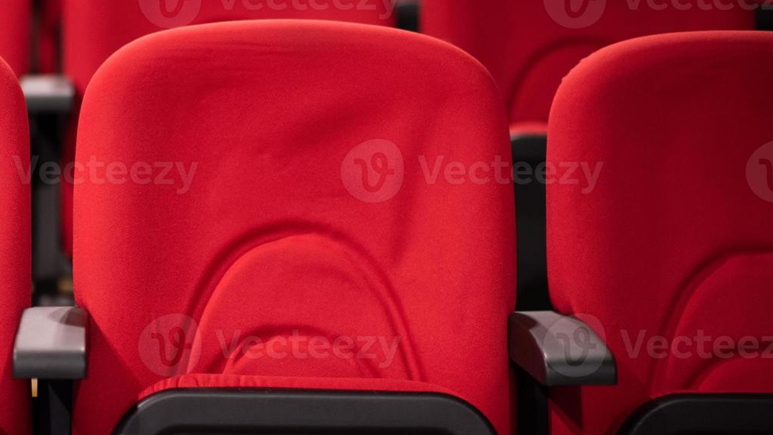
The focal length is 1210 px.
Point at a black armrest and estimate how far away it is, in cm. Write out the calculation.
Location: (560, 350)
Endpoints: (509, 329), (617, 375)
Span in pixels = sqrt((617 - 509)^2 + (375 - 329)^2) = 117 px
True span: about 11.8 cm
Depth = focal length * true span / span in pixels = 1210 * 11.8 / 117 = 122.0 cm
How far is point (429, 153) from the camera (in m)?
1.33
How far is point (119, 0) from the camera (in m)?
1.81
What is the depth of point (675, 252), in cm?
133.8
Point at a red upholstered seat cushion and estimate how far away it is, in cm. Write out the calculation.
Location: (288, 217)
Endpoints: (78, 248), (507, 186)
Span in pixels = sqrt((507 - 78)^2 + (248 - 186)^2) = 433 px
True span: about 47.5 cm
Depth = focal length * true span / span in pixels = 1210 * 47.5 / 433 = 132.7 cm
